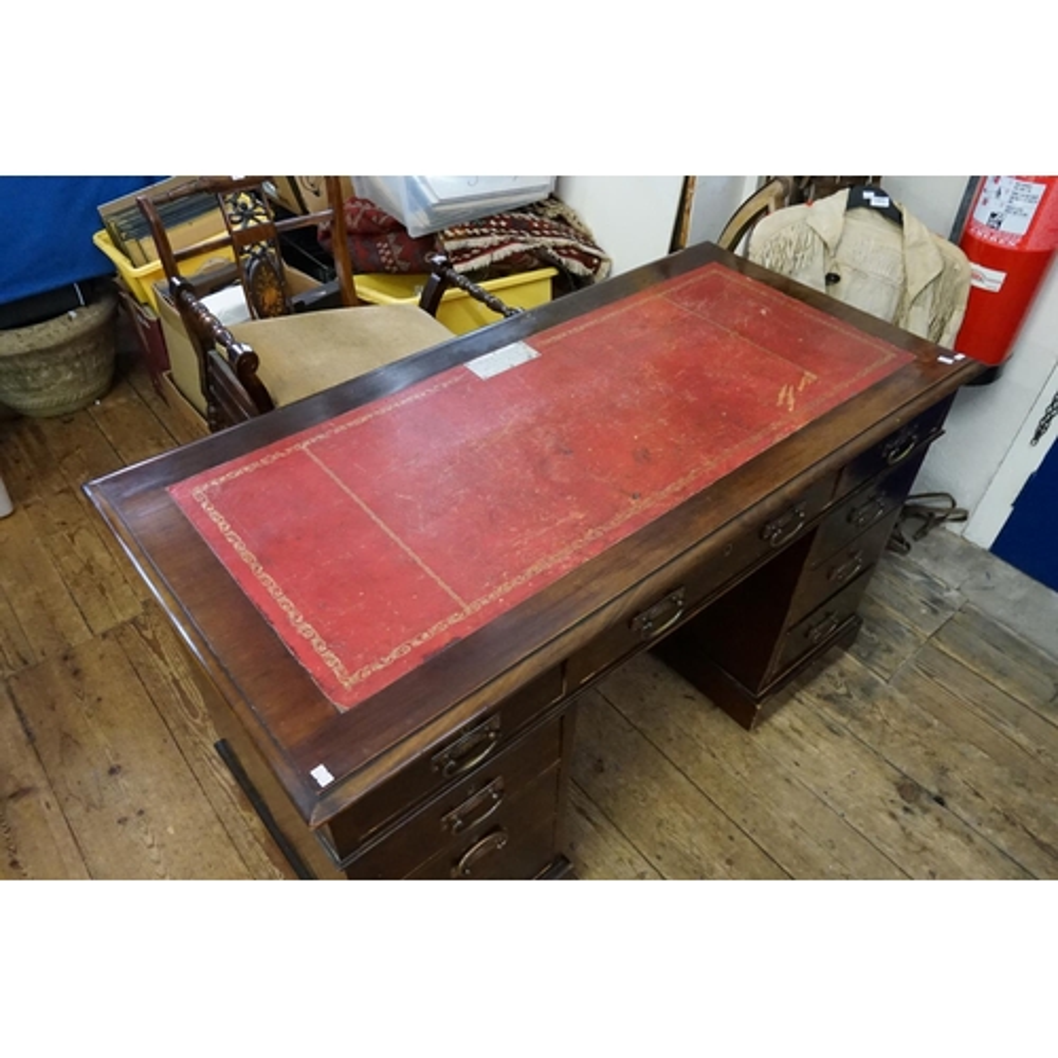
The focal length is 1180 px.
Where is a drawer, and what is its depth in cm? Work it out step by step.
Position in the image: (697, 587)
Edge pixels: (566, 682), (832, 489)
Apparent size = √((832 − 566)² + (682 − 489)²) = 329 px
True size ≈ 47.4 cm
Distance from the camera = focal length × true size ÷ apparent size = 1180 × 47.4 ÷ 329 = 170.0 cm
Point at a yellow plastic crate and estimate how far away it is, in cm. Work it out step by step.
Position in the image: (455, 299)
Edge pixels: (358, 295), (549, 297)
Apparent size = √((549 − 358)² + (297 − 295)²) = 191 px
True size ≈ 48.2 cm
Distance from the camera = focal length × true size ÷ apparent size = 1180 × 48.2 ÷ 191 = 297.8 cm
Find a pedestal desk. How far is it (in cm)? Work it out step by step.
Position in the image: (530, 551)
Edge pixels: (206, 697), (968, 360)
Apparent size = √((968 − 206)² + (697 − 360)²) = 833 px
True size ≈ 118.0 cm
Distance from the camera = focal length × true size ÷ apparent size = 1180 × 118.0 ÷ 833 = 167.2 cm
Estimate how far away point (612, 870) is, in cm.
210.0
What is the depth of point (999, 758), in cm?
228.9
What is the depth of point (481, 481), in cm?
168.1
